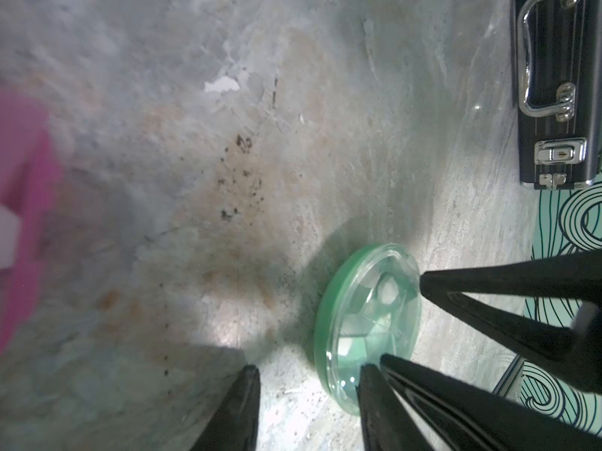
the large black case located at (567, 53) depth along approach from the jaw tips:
21 centimetres
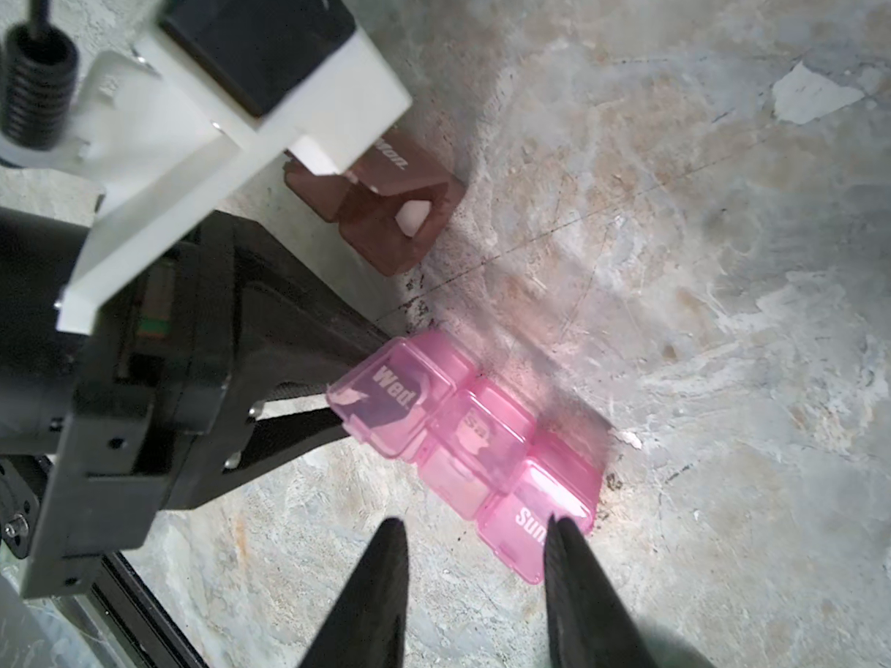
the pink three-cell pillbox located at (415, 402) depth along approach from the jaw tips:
7 centimetres
